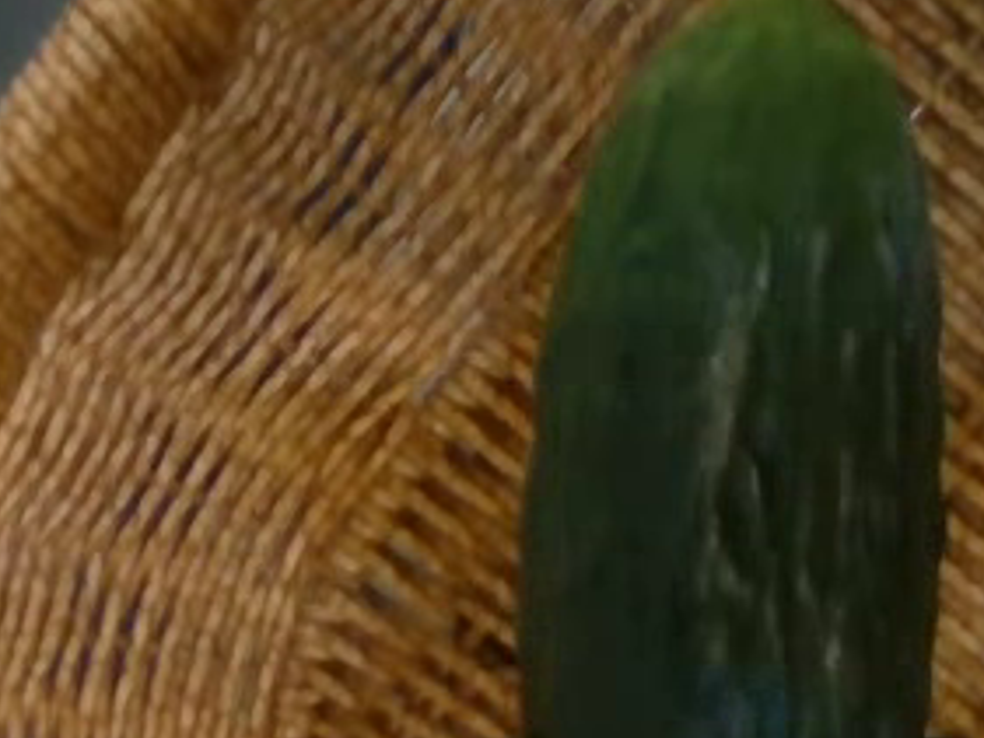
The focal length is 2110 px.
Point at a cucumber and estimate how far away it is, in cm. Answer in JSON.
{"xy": [744, 564], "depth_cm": 15.9}
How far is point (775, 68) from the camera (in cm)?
16.2
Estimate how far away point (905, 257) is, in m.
0.160
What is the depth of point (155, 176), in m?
0.268
